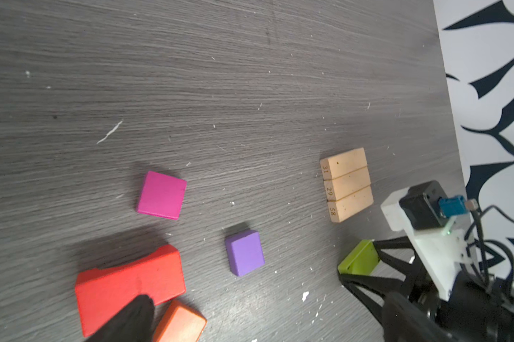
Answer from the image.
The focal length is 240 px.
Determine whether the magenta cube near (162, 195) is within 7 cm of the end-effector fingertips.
no
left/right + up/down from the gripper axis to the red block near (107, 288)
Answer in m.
The sideways and vertical offset from the gripper's axis to the red block near (107, 288) is 0.096 m left and 0.039 m down.
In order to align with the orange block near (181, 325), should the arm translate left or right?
It's left for the orange block near (181, 325).
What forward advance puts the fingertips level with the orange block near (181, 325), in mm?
Roughly 53 mm ahead of the tips.
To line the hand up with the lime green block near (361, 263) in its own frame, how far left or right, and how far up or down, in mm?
The sideways and vertical offset from the gripper's axis to the lime green block near (361, 263) is 120 mm right and 140 mm down.
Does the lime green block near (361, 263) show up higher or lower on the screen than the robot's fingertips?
The lime green block near (361, 263) is higher in the picture.
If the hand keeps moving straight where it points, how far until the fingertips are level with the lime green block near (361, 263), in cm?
15.5 cm along the approach axis.
